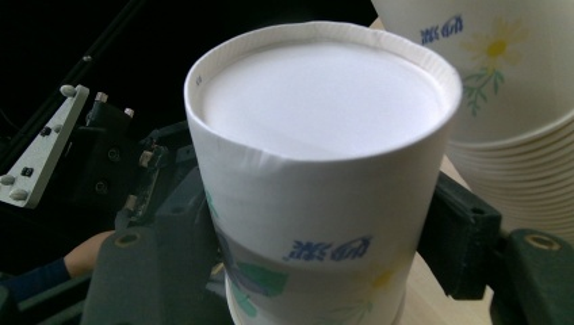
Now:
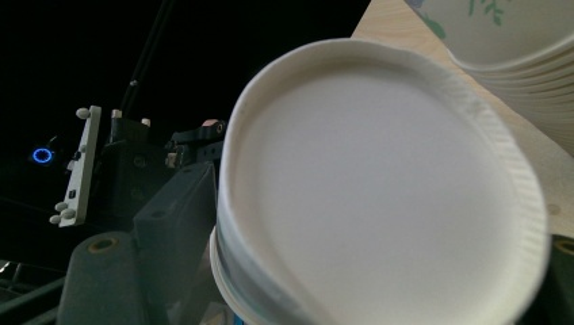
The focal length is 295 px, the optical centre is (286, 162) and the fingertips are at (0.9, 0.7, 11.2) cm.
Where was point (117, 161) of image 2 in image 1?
[90, 150]
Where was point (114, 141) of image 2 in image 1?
[91, 126]
